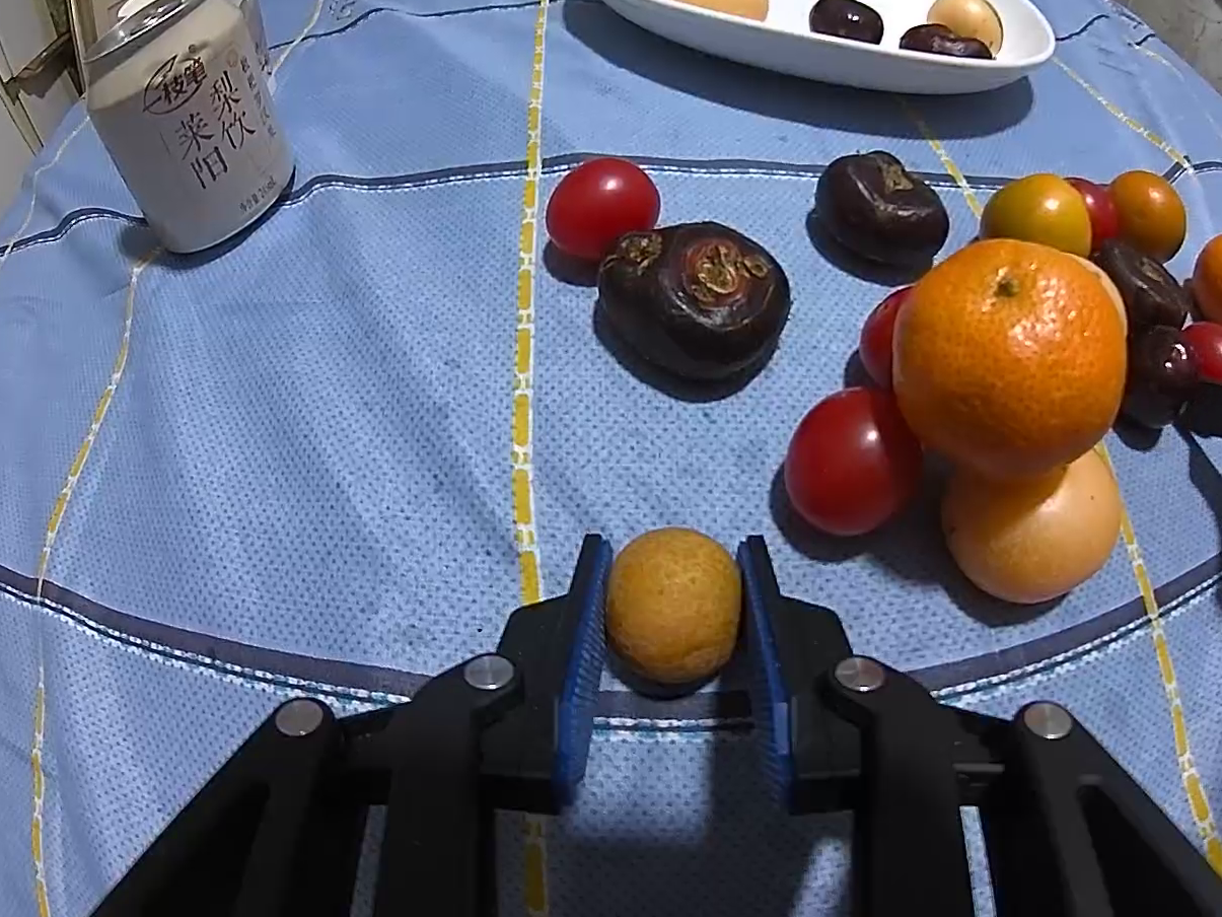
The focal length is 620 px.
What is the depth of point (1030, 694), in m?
0.114
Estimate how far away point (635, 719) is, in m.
0.113
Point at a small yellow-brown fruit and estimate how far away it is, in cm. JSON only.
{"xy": [671, 584], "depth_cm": 10.5}
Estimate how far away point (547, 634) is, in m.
0.089
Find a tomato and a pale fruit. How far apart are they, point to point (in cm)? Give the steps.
Tomato: pixel (852, 470), depth ≈ 11.9 cm
Pale fruit: pixel (1026, 543), depth ≈ 11.0 cm
Offset in the image plane ≈ 4.0 cm
Depth offset = 11.9 − 11.0 = 0.9 cm
Total distance = √(offset in the image plane² + depth offset²) = √(4.0² + 0.9²) = 4.1 cm
